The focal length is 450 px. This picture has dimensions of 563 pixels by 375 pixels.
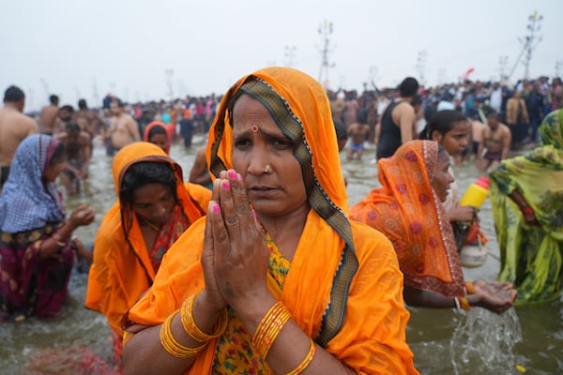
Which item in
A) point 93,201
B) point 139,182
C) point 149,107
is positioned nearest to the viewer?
point 139,182

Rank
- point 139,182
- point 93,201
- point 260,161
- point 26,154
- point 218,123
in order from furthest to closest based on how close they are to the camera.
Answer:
point 93,201 > point 26,154 > point 139,182 > point 218,123 > point 260,161

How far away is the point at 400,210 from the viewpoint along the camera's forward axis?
289cm

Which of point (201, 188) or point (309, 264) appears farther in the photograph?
point (201, 188)

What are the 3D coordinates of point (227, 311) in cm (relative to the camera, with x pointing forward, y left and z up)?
(148, 18, -41)

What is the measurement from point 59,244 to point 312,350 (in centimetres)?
388

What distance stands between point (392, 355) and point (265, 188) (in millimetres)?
645

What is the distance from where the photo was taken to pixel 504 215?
4.77 meters

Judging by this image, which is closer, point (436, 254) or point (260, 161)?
point (260, 161)

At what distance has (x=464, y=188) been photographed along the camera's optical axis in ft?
32.9

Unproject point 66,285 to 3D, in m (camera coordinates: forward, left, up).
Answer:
(4.87, 2.35, -1.07)

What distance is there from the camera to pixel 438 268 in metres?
2.87

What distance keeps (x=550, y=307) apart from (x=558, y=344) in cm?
72

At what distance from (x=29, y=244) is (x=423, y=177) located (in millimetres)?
3821

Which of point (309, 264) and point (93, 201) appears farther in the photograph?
point (93, 201)

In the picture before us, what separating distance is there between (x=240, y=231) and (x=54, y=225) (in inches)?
159

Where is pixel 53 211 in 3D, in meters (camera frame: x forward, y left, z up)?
(4.53, 2.32, -0.24)

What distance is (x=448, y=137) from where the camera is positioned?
441cm

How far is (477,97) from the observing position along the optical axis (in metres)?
18.5

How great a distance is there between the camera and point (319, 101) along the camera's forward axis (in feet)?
5.04

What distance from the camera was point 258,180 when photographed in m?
1.42

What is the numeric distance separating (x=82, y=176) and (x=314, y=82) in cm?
990

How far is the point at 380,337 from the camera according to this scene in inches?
53.0
